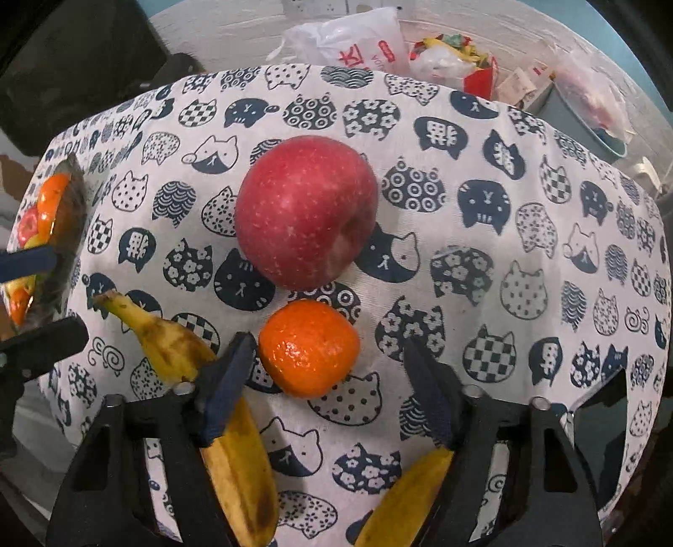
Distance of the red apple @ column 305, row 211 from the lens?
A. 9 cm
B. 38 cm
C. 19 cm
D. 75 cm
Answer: A
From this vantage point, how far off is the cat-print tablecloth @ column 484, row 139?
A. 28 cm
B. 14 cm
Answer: B
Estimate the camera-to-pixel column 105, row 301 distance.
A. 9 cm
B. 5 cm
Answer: A
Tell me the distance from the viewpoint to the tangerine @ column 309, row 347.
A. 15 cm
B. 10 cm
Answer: B
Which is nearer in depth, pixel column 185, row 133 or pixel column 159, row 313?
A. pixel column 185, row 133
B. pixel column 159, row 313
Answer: B
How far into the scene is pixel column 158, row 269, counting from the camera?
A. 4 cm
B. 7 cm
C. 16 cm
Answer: C
